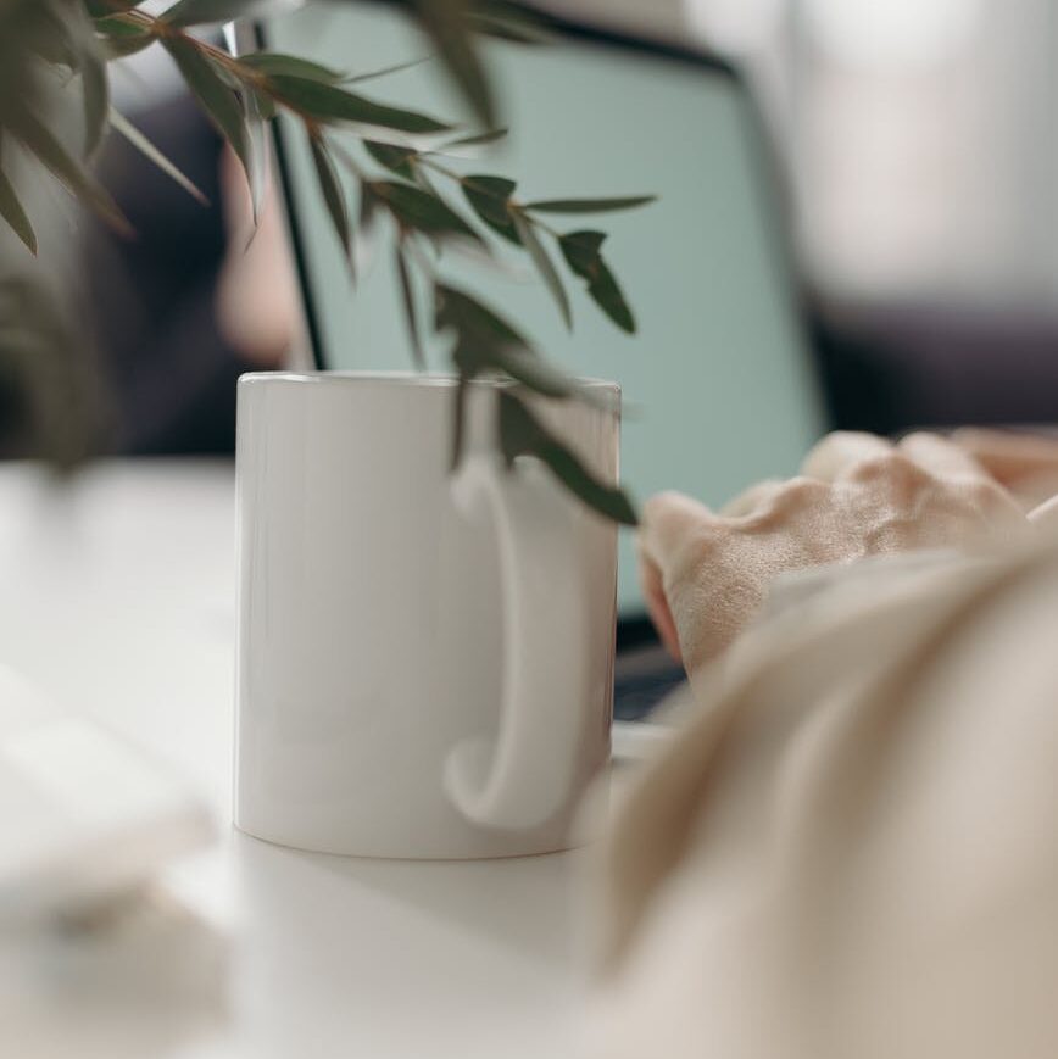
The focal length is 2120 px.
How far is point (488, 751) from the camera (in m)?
0.44
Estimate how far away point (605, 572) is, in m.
0.45
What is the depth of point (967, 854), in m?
0.28
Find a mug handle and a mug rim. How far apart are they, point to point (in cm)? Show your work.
Mug handle: at (528, 651), depth ≈ 42.5 cm
Mug rim: at (396, 379), depth ≈ 43.3 cm
Difference in the image plane ≈ 6.1 cm
Depth difference = 43.3 - 42.5 = 0.8 cm
Total distance = sqrt(difference in the image plane^2 + depth difference^2) = sqrt(6.1^2 + 0.8^2) = 6.2 cm
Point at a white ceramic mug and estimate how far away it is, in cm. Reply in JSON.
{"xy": [415, 622], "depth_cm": 43.6}
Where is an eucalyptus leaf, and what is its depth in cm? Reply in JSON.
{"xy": [347, 106], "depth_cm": 38.8}
